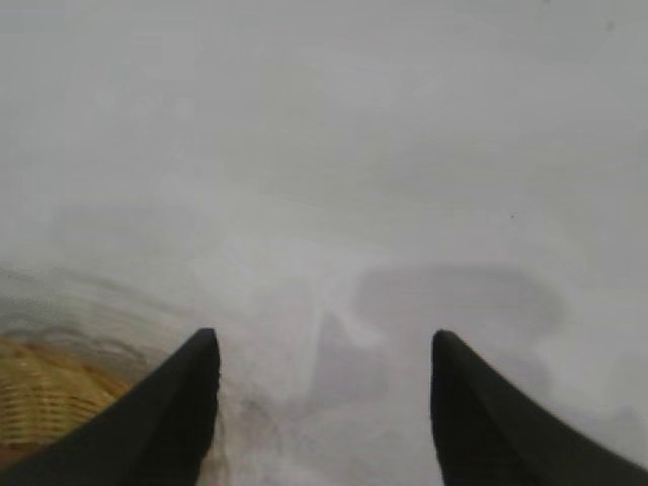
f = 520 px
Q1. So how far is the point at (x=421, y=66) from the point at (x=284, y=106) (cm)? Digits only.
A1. 7.8

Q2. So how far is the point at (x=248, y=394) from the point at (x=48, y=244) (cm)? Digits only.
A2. 14.2

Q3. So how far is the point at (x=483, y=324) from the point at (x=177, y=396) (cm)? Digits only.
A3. 17.9

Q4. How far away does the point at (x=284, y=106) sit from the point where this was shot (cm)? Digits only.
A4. 29.0

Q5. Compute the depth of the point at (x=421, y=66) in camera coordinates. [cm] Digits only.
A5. 27.9

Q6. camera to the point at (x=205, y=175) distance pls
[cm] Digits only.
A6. 28.2

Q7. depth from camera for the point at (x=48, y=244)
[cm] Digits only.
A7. 28.6

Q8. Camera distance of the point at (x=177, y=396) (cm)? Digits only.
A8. 8.8

